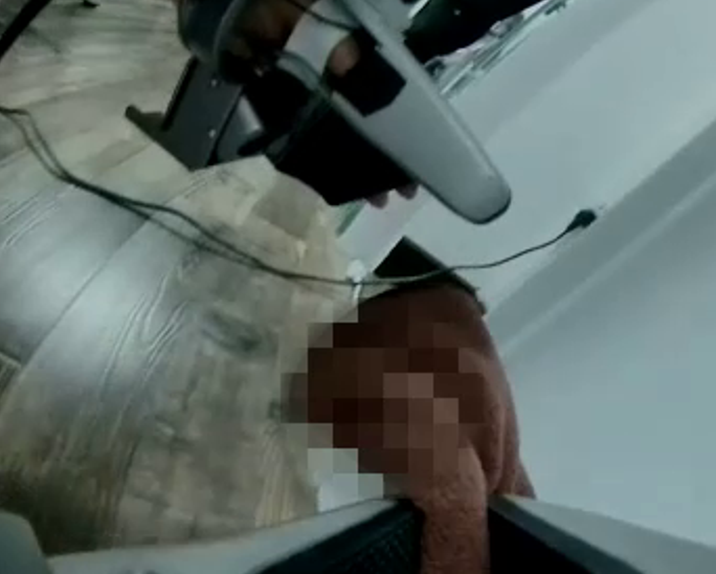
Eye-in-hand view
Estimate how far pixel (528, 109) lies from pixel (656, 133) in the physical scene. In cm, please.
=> 25.4 cm
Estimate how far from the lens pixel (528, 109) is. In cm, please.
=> 47.9 cm
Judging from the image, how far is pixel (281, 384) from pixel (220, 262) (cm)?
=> 18.8 cm
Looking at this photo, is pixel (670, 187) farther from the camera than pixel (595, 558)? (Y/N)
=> Y
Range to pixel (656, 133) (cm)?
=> 40.0 cm
